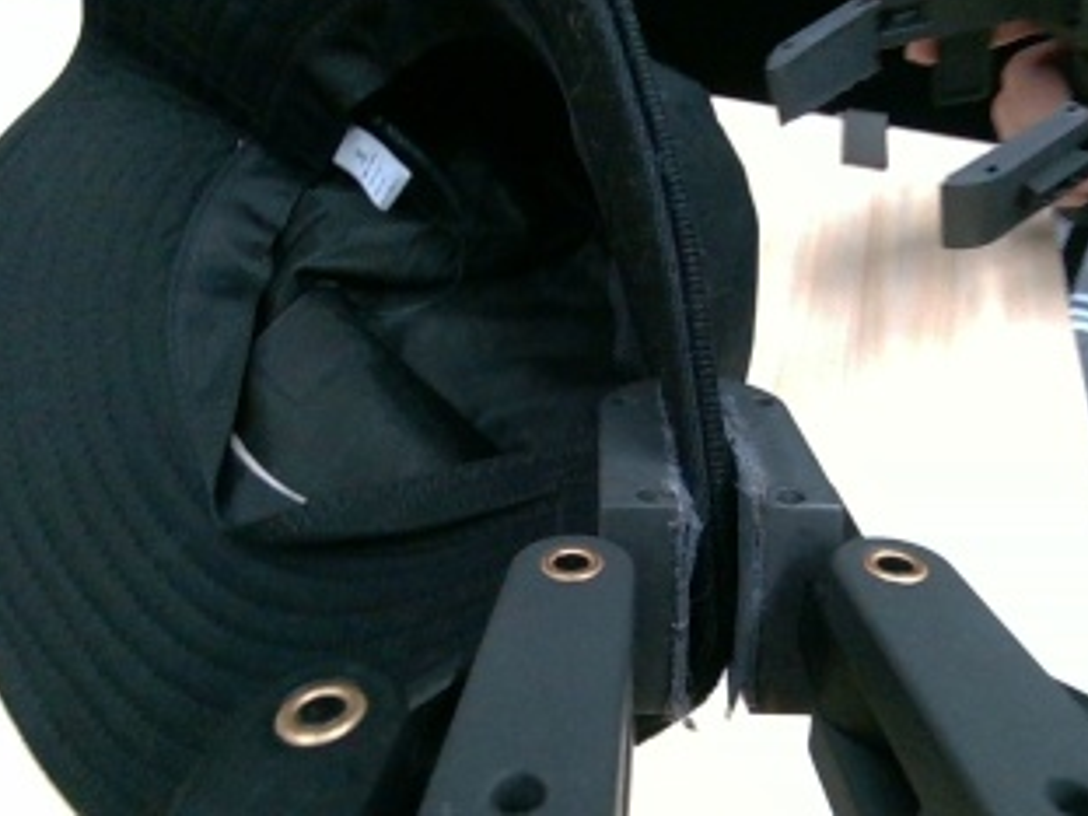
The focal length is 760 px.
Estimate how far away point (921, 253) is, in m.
0.312
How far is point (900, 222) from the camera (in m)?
0.325
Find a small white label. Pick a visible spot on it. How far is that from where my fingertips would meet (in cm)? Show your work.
Where the fingertips would meet: at (684, 446), depth ~ 11.4 cm
Small white label: at (379, 173), depth ~ 27.3 cm
Ahead = object depth - fingertip depth = 27.3 - 11.4 = 15.9 cm
Right of the fingertips ~ -9.6 cm
Down from the fingertips ~ -8.8 cm
Total distance = sqrt(ahead**2 + right**2 + down**2) = sqrt(15.9**2 + (-9.6)**2 + (-8.8)**2) = 20.6 cm
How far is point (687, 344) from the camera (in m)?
0.087
